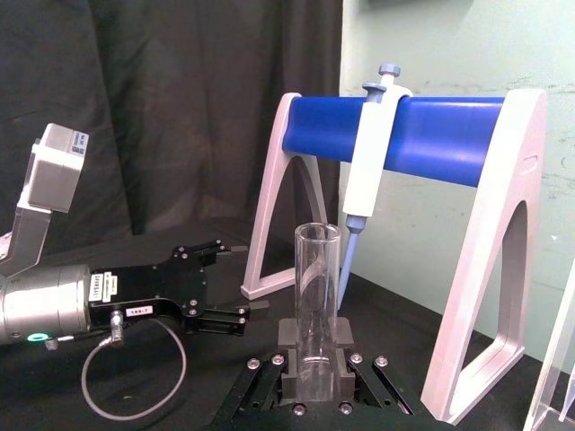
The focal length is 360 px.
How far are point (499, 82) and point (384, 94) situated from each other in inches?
16.68

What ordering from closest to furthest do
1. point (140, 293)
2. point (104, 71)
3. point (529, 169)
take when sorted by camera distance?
point (529, 169) < point (140, 293) < point (104, 71)

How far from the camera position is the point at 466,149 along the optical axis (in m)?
0.28

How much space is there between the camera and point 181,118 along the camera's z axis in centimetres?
71.3

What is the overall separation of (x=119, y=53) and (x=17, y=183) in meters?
0.28

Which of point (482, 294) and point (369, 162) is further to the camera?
point (369, 162)

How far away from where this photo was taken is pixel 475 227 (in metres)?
0.26

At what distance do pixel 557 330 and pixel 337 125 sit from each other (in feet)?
0.87

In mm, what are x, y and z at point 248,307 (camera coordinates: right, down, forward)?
(-35, 83, 321)

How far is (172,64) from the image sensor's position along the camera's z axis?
0.67 m

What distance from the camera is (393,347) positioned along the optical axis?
0.41 meters

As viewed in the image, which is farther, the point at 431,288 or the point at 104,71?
the point at 431,288

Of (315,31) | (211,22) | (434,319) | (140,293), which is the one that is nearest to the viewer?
(140,293)

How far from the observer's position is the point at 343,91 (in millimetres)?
847

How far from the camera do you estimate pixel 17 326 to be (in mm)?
259

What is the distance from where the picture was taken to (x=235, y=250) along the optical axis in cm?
37.4

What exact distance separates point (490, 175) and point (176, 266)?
0.900 feet

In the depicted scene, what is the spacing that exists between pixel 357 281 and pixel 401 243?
341mm

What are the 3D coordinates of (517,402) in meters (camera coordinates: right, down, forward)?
(0.217, 0.176, 0.331)

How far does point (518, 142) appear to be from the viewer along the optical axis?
242 millimetres

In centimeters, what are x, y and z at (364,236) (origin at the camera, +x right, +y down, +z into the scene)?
(20.2, 5.3, 92.4)

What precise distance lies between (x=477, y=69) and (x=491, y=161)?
0.47 metres

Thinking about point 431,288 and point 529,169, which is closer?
point 529,169
